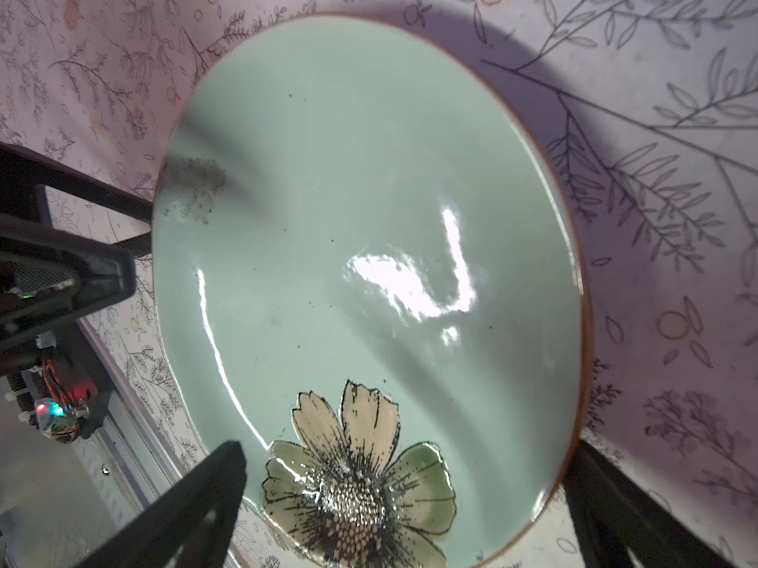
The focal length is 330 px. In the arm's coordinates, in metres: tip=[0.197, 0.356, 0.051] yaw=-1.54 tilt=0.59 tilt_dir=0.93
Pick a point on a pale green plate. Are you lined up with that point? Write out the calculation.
Pale green plate: pixel (367, 252)
Spot straight below the gripper: (437, 411)
Error right in the image ~ -0.028 m
Error up in the image ~ 0.054 m
Image right, in the arm's axes = (cos(yaw), sin(yaw)) = (cos(-1.54), sin(-1.54)) = (0.031, -1.000)
Image up, in the arm's axes = (-sin(yaw), cos(yaw)) = (1.000, 0.031)
Move = error right * image right + error up * image up = -0.028 * (0.031, -1.000) + 0.054 * (1.000, 0.031) = (0.053, 0.030) m
Goal = tip + move = (0.197, 0.356) + (0.053, 0.030) = (0.250, 0.386) m
Distance to move = sqrt(0.053**2 + 0.030**2) = 0.061 m
Lined up (within 0.02 m)? 0.061 >= 0.02, so no
